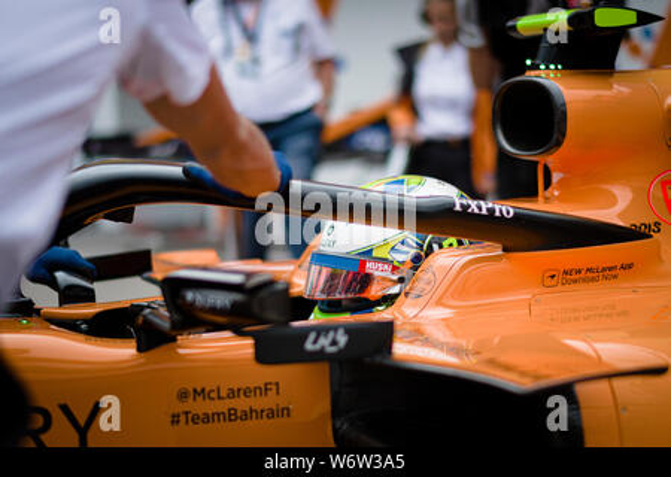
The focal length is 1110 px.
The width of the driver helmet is 0.20 metres.
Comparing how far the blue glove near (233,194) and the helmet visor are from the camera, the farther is the helmet visor.
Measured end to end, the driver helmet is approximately 0.40 metres.
